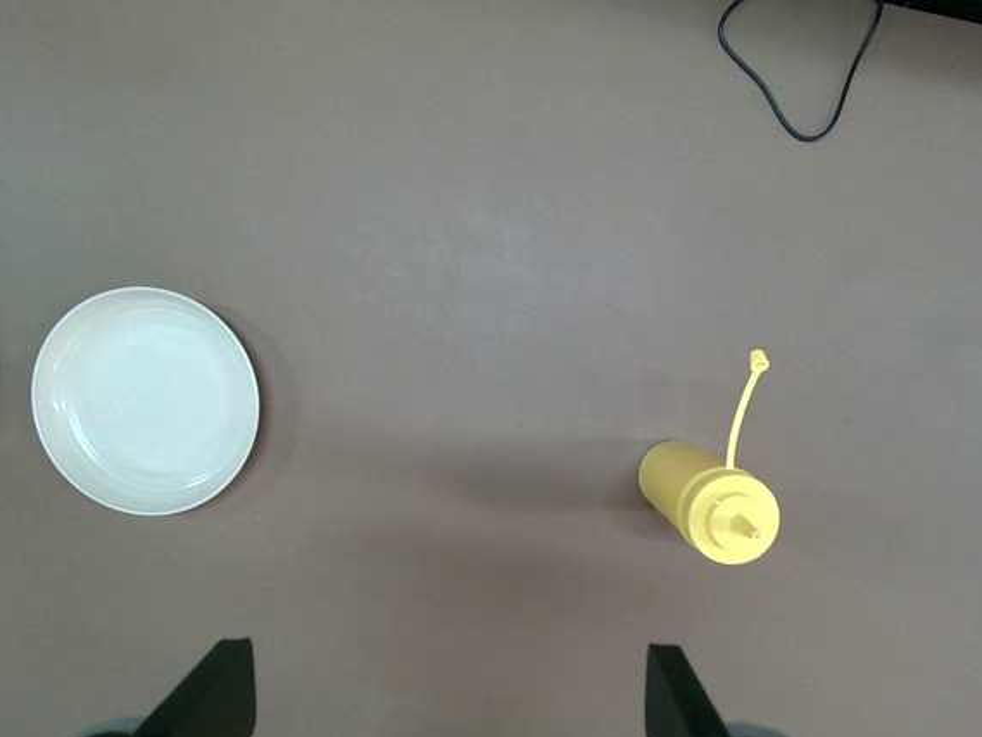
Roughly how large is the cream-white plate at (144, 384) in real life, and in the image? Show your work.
Actual size ~ 19.5 cm
Edge pixels: (31, 401), (258, 401)
Size in the image = 258 - 31 = 227 px
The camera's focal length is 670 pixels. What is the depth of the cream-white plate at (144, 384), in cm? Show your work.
Distance = focal length * actual size / size in the image = 670 * 19.5 / 227 = 57.6 cm
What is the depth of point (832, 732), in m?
0.624
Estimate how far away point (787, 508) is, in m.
0.603
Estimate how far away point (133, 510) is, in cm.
58.5
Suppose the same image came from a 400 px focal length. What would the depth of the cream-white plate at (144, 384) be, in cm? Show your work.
Distance = focal length * actual size / size in the image = 400 * 19.5 / 227 = 34.4 cm
